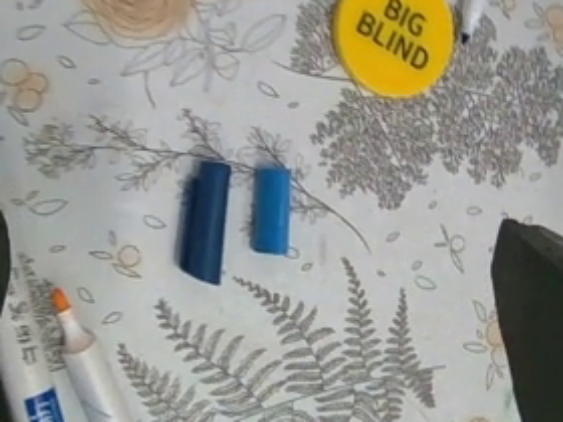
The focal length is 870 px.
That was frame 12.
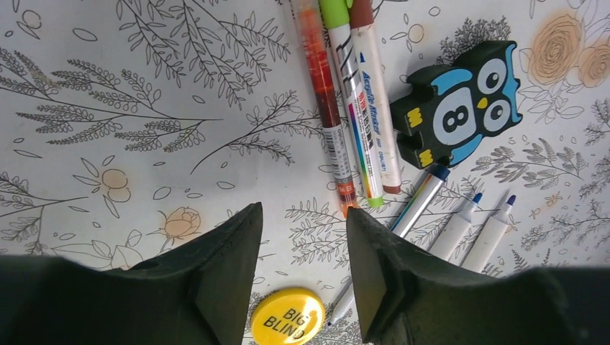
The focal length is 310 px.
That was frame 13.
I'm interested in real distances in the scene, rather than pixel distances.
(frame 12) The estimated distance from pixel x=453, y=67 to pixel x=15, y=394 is 0.20 meters.
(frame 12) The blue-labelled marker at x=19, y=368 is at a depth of 0.27 meters.
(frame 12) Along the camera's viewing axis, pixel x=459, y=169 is 0.34 meters out.
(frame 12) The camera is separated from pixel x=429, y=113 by 0.34 meters.
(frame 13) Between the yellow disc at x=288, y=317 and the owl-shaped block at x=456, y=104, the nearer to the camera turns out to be the owl-shaped block.
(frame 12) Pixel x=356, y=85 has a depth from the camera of 0.32 meters.
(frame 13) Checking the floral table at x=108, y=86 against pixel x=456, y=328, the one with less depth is pixel x=456, y=328.
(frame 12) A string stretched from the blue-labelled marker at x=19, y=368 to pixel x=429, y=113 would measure 0.18 meters.
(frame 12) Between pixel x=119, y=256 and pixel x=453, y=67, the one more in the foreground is pixel x=119, y=256.
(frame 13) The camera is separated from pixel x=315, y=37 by 0.14 meters.
